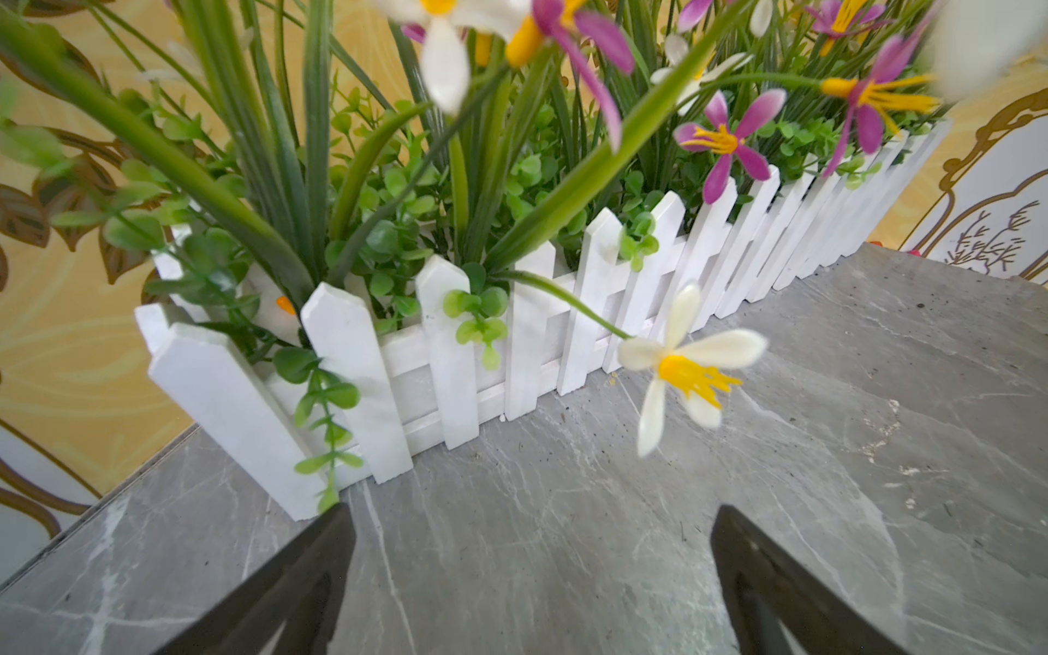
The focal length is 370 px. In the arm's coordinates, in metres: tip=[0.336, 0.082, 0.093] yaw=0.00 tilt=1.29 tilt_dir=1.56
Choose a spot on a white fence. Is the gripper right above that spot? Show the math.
White fence: pixel (431, 394)
Going straight down, the gripper lands at: (514, 608)
Gap right in the image ~ -0.043 m
Gap up in the image ~ 0.068 m
Image right, in the arm's axes = (cos(yaw), sin(yaw)) = (cos(0.00), sin(0.00)) = (1.000, 0.000)
Image up, in the arm's axes = (-sin(yaw), cos(yaw)) = (0.000, 1.000)
Move = gap right * image right + gap up * image up = -0.043 * (1.000, 0.000) + 0.068 * (0.000, 1.000) = (-0.043, 0.068) m
Goal = tip + move = (0.336, 0.082) + (-0.043, 0.068) = (0.293, 0.150) m
Distance to move = sqrt((-0.043)**2 + 0.068**2) = 0.080 m
Lined up (within 0.02 m)? 0.080 >= 0.02, so no
